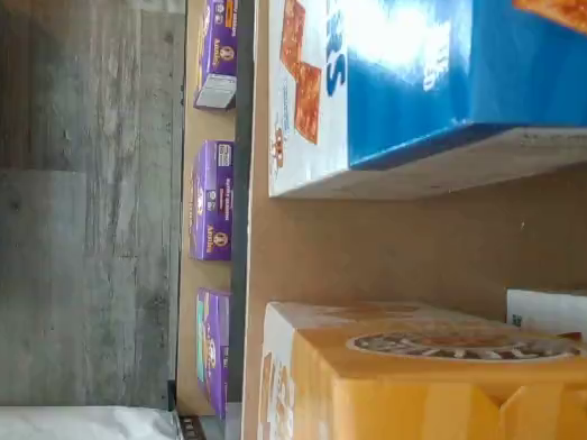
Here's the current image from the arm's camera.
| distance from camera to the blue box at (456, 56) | 13.5cm |
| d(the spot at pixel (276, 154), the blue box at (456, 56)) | 18.1cm |
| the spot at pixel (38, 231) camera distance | 99.8cm |
